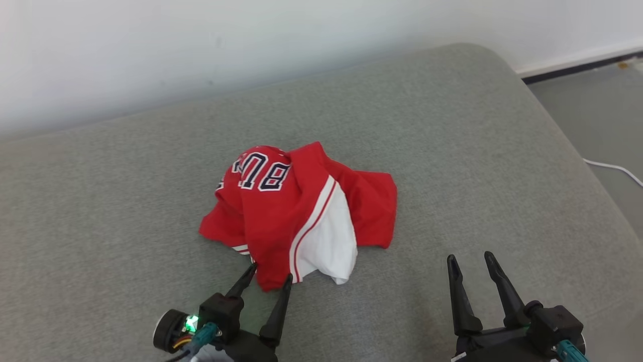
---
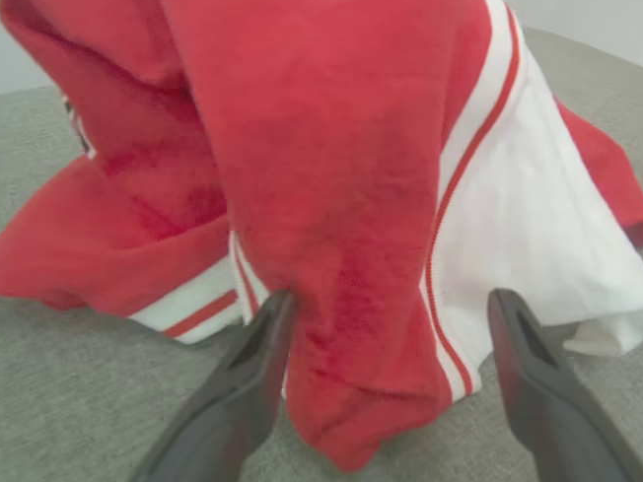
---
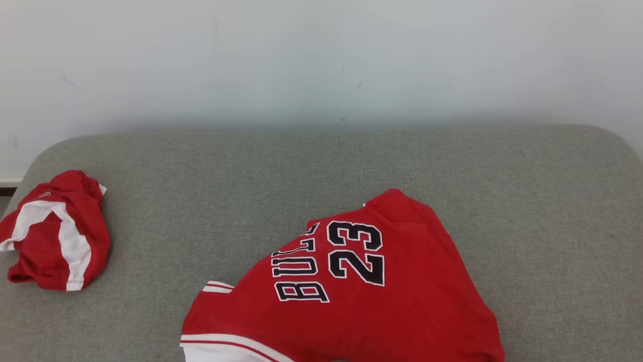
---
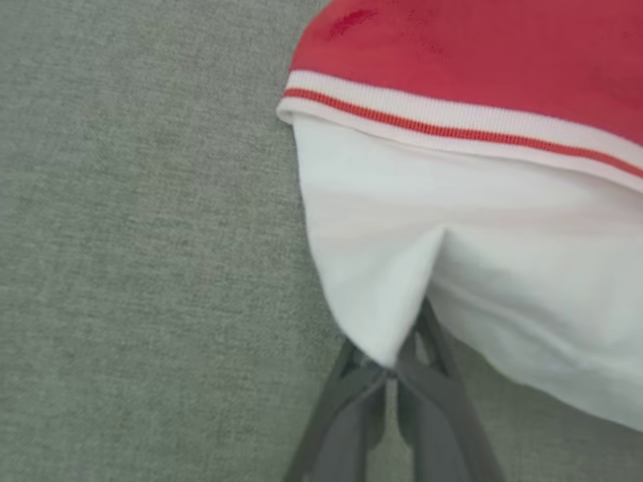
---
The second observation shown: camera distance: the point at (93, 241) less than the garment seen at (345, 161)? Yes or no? No
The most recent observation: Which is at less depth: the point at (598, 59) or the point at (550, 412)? point at (550, 412)
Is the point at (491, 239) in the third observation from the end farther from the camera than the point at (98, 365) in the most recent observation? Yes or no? Yes
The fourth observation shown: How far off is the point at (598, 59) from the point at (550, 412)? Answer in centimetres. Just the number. 11.0
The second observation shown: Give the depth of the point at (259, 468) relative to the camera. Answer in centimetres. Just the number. 12.2
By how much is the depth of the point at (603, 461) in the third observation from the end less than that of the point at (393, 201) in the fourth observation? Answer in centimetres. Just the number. 7.6
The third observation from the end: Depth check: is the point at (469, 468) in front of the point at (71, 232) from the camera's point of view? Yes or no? Yes
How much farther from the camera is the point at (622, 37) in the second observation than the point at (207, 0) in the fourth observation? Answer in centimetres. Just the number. 73.6
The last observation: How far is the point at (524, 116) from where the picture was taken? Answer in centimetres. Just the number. 14.5
